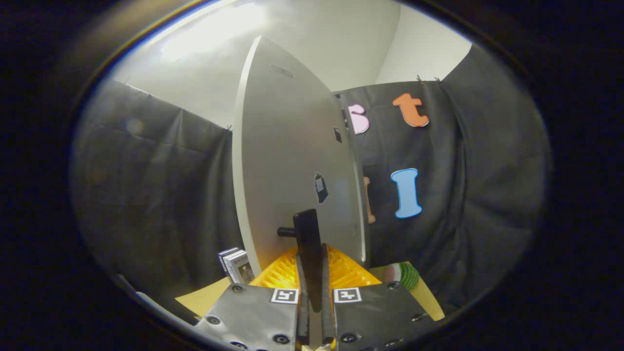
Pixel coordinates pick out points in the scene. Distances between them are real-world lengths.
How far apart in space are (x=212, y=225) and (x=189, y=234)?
0.196m

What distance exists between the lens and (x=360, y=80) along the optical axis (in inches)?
79.60

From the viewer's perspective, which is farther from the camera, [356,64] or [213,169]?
[356,64]

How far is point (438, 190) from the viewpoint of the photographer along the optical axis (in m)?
0.683

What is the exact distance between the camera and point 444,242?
25.95 inches

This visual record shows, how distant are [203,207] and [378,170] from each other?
1.107 metres

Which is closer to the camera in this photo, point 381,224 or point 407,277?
point 407,277

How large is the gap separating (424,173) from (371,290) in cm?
88.2

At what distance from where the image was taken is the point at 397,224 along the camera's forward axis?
81.3 centimetres

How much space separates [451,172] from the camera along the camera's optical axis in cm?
63.3

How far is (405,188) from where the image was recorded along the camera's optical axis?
788 millimetres

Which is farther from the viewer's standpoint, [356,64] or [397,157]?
[356,64]

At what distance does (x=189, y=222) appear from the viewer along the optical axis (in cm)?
69.6

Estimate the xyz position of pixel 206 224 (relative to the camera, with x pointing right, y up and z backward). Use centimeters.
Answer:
(-70.0, -31.0, -82.0)

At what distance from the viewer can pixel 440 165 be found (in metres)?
0.670

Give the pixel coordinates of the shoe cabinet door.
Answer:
[287, 160]

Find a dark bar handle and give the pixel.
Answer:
[308,234]

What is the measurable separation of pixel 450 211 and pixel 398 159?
47.2cm

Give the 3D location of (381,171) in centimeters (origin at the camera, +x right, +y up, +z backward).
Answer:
(37.0, 6.8, -85.0)
